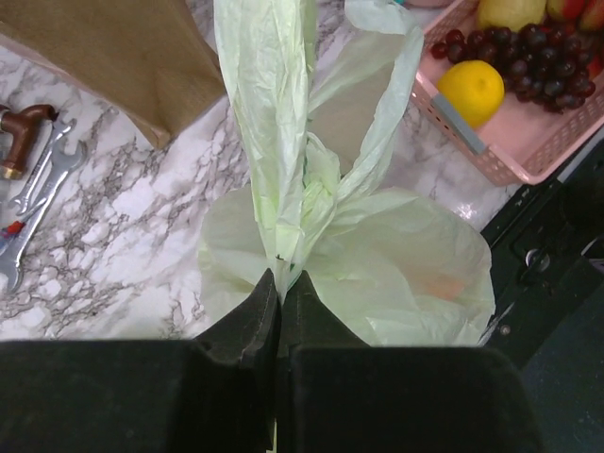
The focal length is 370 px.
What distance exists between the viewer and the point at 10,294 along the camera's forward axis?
479 mm

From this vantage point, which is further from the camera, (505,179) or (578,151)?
(578,151)

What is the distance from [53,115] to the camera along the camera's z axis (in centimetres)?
48.8

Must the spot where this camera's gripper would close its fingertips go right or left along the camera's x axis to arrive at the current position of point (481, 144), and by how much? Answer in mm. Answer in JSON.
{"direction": "right", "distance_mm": 199}

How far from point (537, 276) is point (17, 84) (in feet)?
2.405

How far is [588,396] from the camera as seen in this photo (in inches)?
18.04

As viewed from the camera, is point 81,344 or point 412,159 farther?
point 412,159

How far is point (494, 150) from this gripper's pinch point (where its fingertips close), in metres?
0.344

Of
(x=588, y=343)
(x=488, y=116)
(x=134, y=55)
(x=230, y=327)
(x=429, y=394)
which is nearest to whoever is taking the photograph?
(x=429, y=394)

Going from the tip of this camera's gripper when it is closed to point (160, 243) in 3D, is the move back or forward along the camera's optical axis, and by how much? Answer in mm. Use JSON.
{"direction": "forward", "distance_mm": 332}

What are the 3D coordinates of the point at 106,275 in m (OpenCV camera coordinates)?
(-0.259, 0.058, 0.480)

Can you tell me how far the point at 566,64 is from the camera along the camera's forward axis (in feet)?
1.337

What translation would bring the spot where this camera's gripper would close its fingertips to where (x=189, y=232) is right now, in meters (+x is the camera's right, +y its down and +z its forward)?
(-0.144, -0.017, 0.332)

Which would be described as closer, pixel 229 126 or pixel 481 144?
pixel 481 144

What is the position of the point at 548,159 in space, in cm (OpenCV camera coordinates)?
(27.8, -8.2, 41.6)

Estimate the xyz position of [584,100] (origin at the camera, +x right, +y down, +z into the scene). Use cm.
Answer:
(33.9, -15.8, 44.2)

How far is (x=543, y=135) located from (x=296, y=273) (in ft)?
1.610

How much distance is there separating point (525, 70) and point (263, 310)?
0.465m

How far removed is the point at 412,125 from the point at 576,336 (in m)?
0.340

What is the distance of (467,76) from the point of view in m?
0.414

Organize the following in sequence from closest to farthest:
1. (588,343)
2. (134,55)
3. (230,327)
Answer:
1. (230,327)
2. (134,55)
3. (588,343)

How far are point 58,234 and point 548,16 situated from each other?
0.672 metres

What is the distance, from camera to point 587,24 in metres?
0.424

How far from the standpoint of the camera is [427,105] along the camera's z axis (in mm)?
444

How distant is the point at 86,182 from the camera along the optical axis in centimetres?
48.7

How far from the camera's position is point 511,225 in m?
0.474

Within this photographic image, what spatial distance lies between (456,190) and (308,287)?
0.417 meters
